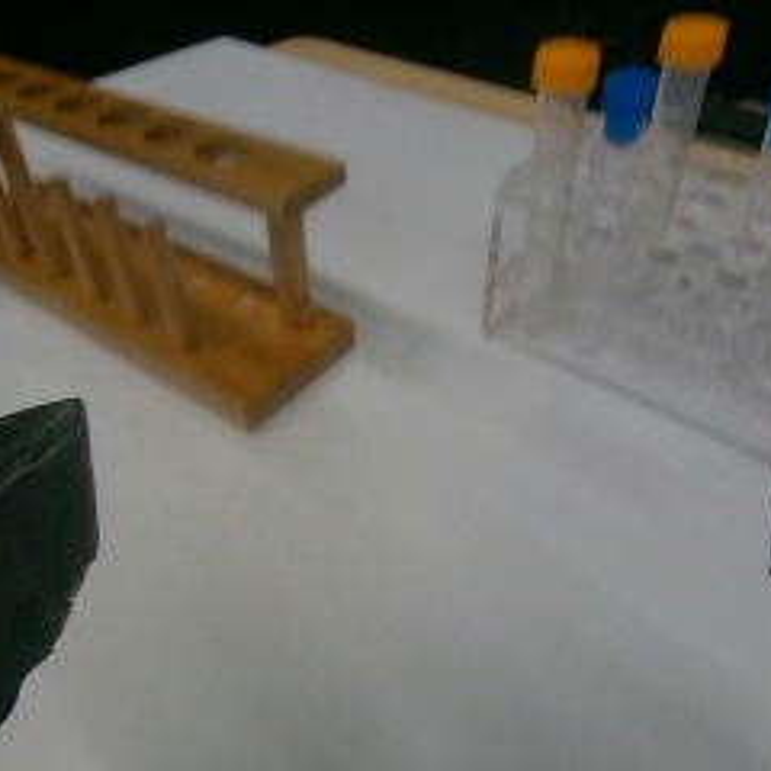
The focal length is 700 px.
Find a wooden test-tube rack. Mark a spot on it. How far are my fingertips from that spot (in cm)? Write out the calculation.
Where the fingertips would meet: pixel (417, 425), depth ≈ 11.2 cm
Wooden test-tube rack: pixel (229, 329), depth ≈ 29.8 cm
Ahead = object depth - fingertip depth = 29.8 - 11.2 = 18.6 cm
Right of the fingertips ≈ -6.5 cm
Down from the fingertips ≈ -3.0 cm
Straight-line distance = sqrt(ahead^2 + right^2 + down^2) = sqrt(18.6^2 + (-6.5)^2 + (-3.0)^2) = 19.9 cm
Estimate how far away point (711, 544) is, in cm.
22.9
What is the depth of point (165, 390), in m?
0.293
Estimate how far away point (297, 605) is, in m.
0.218
